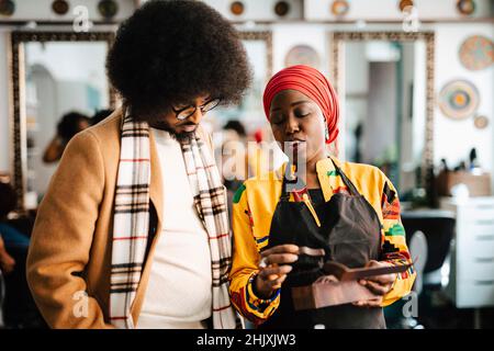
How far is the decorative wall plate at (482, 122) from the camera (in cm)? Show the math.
Edge pixels: (473, 122), (488, 122)
Physical size ≈ 10.2 cm
Size in pixels = 488 - 473 = 15 px
Focal length ≈ 430 px
Distance = focal length × physical size / size in pixels = 430 × 10.2 / 15 = 292.4 cm
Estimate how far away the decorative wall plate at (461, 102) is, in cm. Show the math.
Edge pixels: (437, 99), (479, 99)
Physical size ≈ 28.1 cm
Size in pixels = 479 - 437 = 42 px
Distance = focal length × physical size / size in pixels = 430 × 28.1 / 42 = 287.7 cm
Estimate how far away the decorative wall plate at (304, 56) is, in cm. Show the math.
Edge pixels: (284, 58), (320, 60)
Physical size ≈ 21.9 cm
Size in pixels = √((320 - 284)² + (60 - 58)²) = 36 px
Distance = focal length × physical size / size in pixels = 430 × 21.9 / 36 = 261.6 cm
